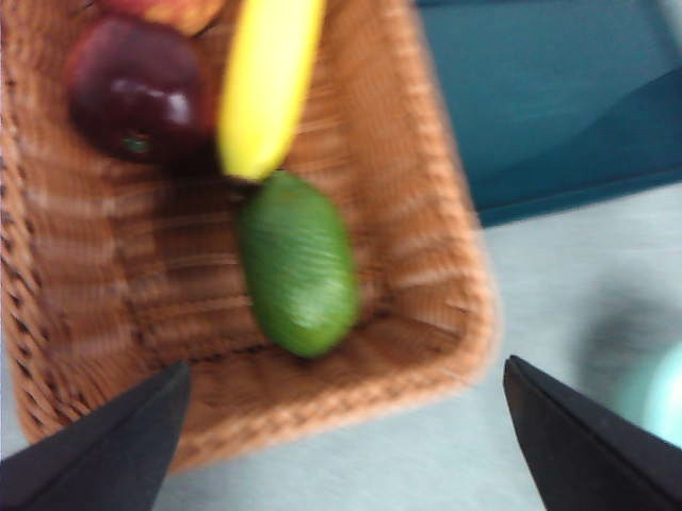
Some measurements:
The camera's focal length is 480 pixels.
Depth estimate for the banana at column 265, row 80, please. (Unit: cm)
23.5 cm

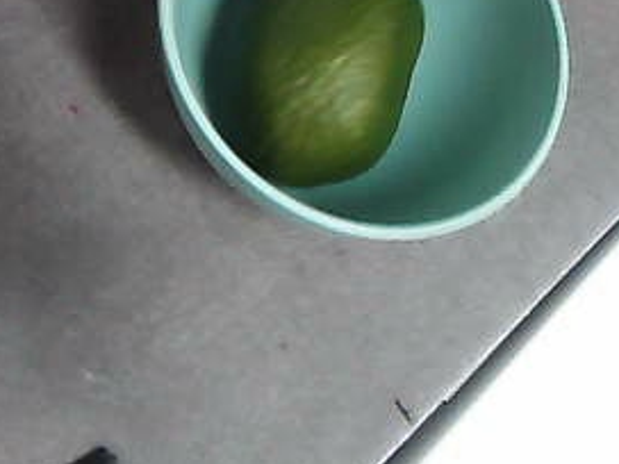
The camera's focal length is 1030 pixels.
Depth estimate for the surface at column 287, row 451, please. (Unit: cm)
32.2 cm

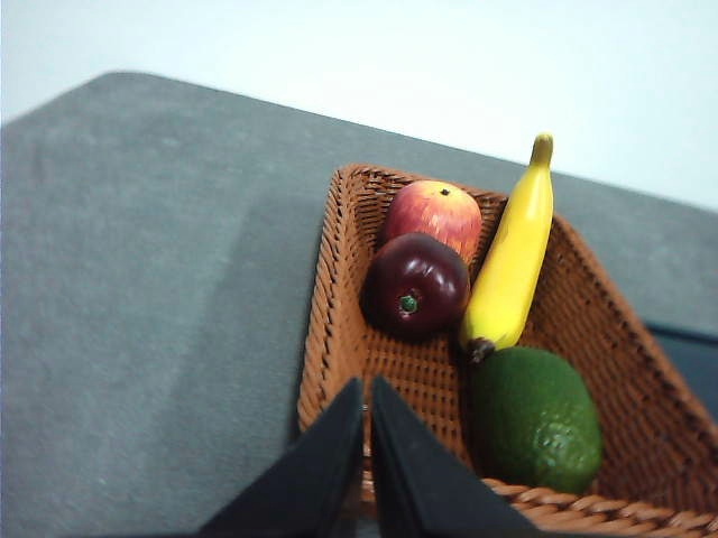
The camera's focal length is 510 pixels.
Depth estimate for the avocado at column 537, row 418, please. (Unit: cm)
22.4 cm

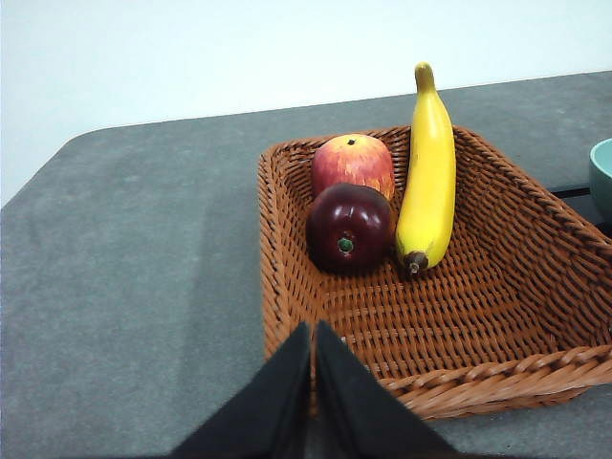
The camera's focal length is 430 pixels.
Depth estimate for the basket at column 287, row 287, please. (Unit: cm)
23.4 cm

